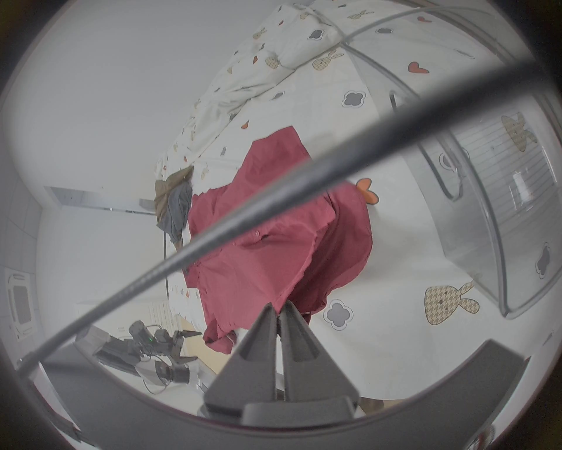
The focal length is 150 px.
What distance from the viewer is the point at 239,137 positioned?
1.450 feet

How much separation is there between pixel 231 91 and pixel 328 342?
0.741 meters

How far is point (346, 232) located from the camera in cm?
19.3

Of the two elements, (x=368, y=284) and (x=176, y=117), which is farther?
(x=176, y=117)

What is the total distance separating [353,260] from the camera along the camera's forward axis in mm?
180

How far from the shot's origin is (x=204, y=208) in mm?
463

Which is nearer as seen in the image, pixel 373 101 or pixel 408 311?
pixel 408 311

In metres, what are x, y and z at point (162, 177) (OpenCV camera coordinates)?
(-1.084, -0.444, 1.140)

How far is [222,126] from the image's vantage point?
53.3 centimetres

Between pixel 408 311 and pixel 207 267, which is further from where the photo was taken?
pixel 207 267

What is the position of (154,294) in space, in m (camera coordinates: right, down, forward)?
(-2.197, 1.193, 2.031)

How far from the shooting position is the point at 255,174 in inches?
9.41

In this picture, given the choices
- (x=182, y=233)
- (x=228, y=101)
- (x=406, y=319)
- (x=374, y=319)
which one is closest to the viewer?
(x=406, y=319)

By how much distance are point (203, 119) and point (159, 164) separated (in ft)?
3.063

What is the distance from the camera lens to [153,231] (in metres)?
2.611

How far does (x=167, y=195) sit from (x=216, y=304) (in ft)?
2.086

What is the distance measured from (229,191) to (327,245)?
21.5 cm

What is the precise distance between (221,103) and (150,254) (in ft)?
10.407

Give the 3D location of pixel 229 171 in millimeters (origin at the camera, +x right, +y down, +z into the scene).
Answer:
(-164, -173, 455)

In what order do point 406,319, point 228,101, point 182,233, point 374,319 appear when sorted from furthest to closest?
point 182,233 > point 228,101 > point 374,319 > point 406,319

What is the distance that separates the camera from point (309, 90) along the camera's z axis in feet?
0.903

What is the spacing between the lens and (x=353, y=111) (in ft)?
0.693

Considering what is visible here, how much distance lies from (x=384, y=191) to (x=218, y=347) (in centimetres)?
54.4
